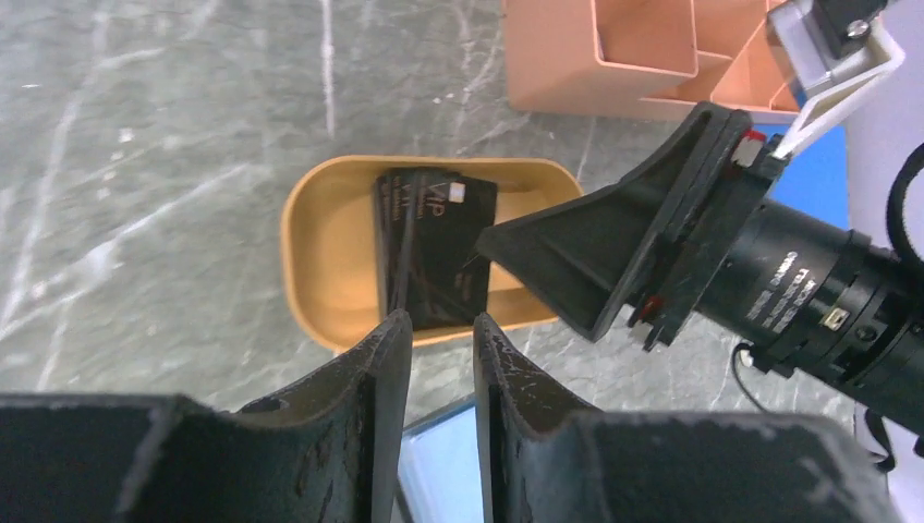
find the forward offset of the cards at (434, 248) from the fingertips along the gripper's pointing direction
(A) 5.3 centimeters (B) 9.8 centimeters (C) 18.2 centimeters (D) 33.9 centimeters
B
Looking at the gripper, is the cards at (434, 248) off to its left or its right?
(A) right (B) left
B
